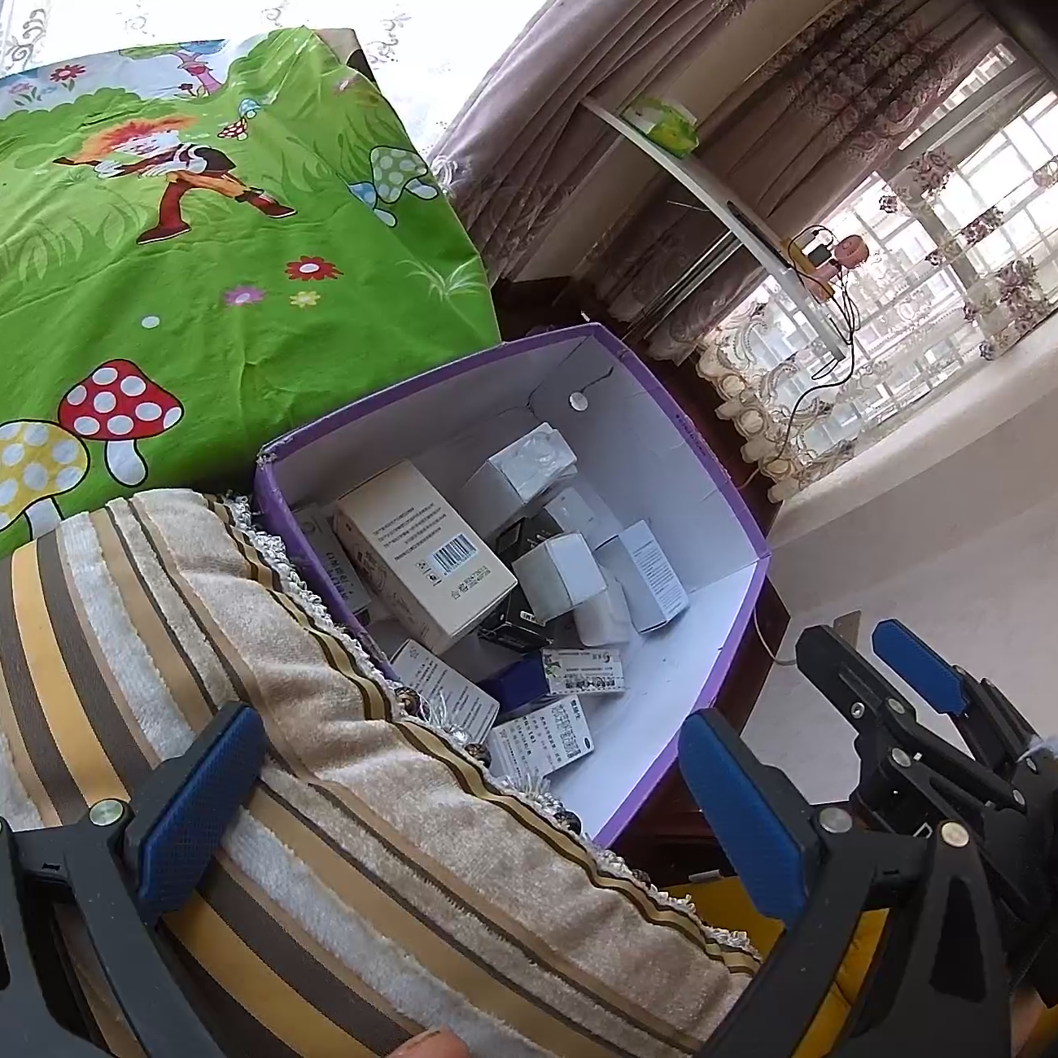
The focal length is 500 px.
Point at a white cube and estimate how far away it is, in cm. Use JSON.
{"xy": [561, 570], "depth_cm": 29.3}
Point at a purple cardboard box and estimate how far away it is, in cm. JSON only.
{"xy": [642, 424], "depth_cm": 39.3}
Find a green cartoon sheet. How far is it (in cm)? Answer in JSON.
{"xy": [113, 269], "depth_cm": 19.8}
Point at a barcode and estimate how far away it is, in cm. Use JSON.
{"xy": [454, 553], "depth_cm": 26.5}
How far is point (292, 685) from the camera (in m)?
0.114
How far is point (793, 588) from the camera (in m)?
1.288
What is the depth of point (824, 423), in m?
1.243
